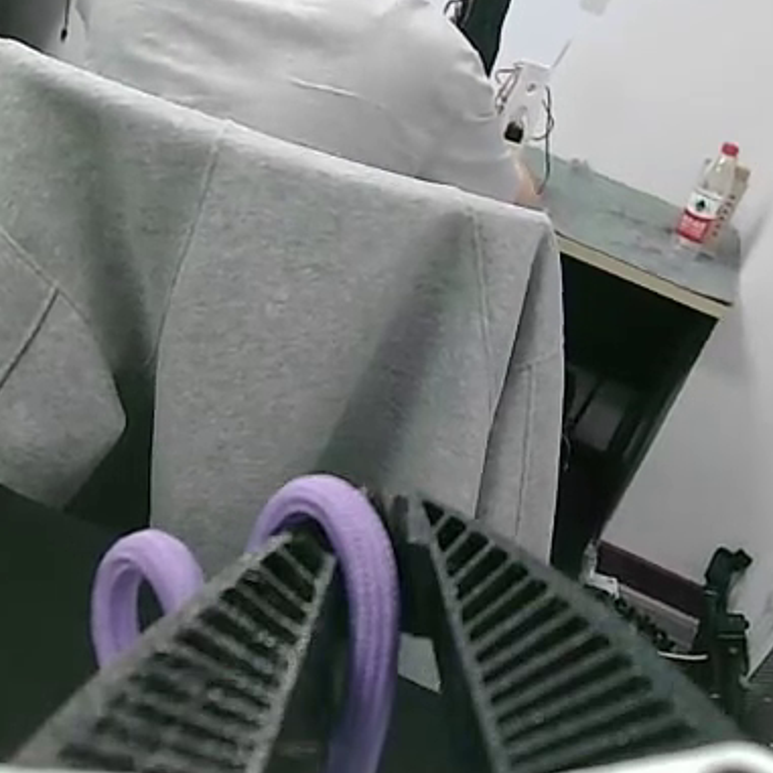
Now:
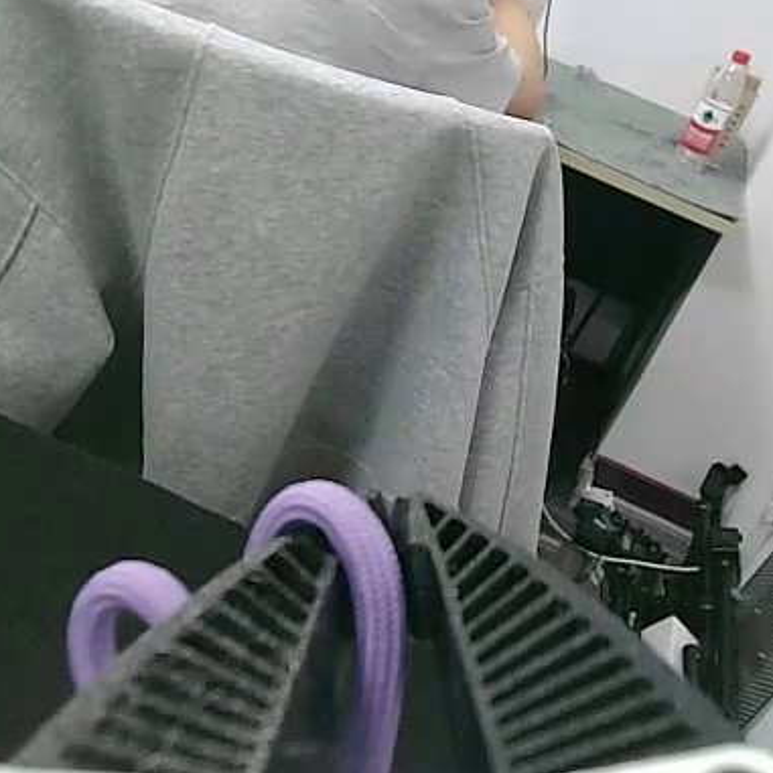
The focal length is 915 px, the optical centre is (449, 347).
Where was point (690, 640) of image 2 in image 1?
hidden
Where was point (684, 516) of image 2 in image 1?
[690, 603]
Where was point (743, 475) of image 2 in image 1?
[748, 561]
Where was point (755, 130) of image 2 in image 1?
[747, 219]
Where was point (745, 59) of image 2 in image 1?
[734, 151]
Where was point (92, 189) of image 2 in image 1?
[109, 275]
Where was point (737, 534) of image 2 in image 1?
[743, 620]
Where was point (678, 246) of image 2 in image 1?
[675, 330]
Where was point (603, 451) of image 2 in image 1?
[606, 537]
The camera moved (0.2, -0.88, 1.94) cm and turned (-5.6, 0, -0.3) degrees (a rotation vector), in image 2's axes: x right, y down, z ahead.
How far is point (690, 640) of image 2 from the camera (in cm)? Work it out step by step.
Same point in image 1: hidden, so can't triangulate
Estimated depth ≈ 148.4 cm
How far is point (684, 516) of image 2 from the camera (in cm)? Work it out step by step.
Same point in image 1: (690, 603)
Lens distortion: small
Corrected for the turn = (690, 603) rotated by (5.6, 0, 0.3) degrees = (684, 510)
Parallax in y = 510 - 516 = -6 px, too small to triangulate
Estimated depth ≈ 195.6 cm
